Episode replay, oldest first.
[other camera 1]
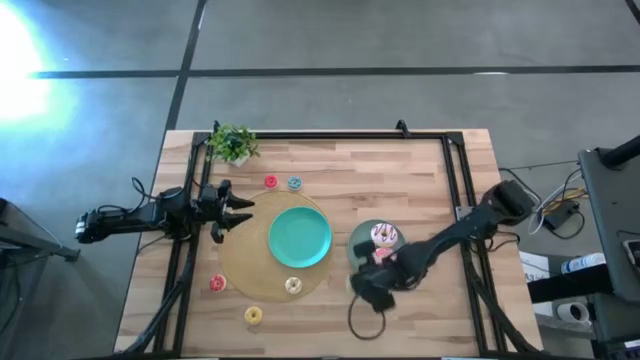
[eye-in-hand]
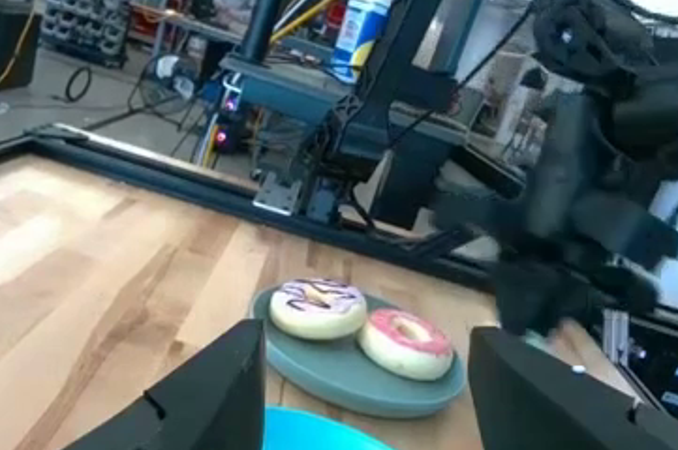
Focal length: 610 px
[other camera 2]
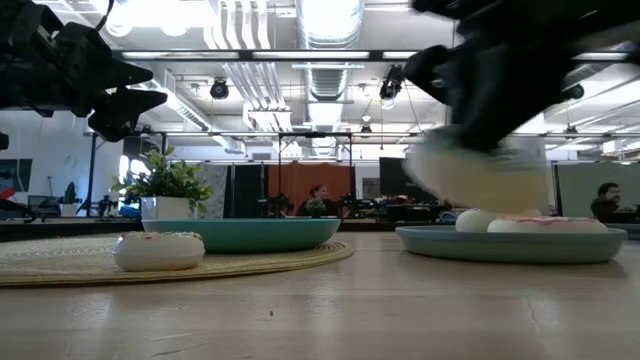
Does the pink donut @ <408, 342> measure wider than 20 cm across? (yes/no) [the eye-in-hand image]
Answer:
No
